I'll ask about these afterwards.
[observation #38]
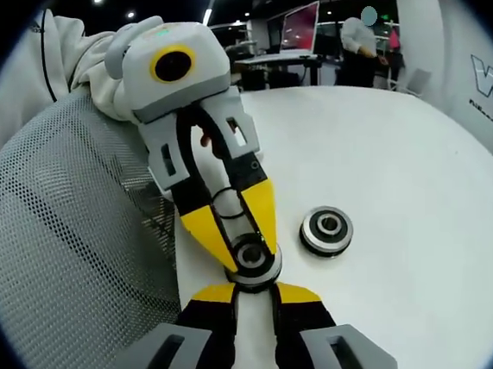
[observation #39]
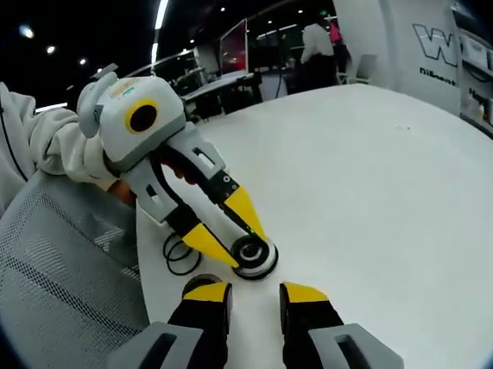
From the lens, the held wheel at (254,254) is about 14.6cm away.
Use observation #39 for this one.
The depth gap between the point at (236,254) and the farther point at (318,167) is 10.2cm.
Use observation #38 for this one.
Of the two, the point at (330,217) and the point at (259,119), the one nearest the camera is the point at (330,217).
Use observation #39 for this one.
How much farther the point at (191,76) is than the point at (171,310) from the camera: 319.8cm.
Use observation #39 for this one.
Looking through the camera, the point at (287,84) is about 183.4cm away.
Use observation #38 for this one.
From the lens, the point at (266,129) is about 30.0cm away.
